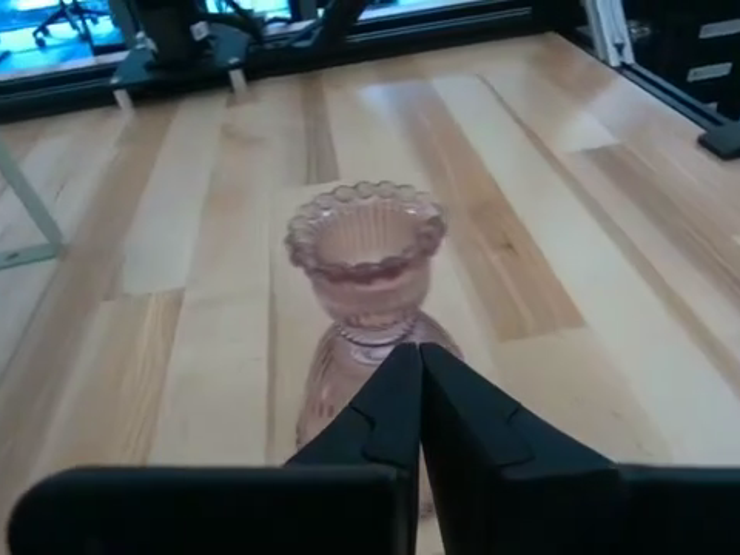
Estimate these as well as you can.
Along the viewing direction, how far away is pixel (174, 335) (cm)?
23.4 cm

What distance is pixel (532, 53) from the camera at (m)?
0.449 m

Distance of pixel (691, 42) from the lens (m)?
0.494 m

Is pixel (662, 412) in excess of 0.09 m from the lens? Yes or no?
yes

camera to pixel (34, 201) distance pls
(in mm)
282 mm

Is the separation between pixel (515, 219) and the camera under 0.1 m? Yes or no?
no

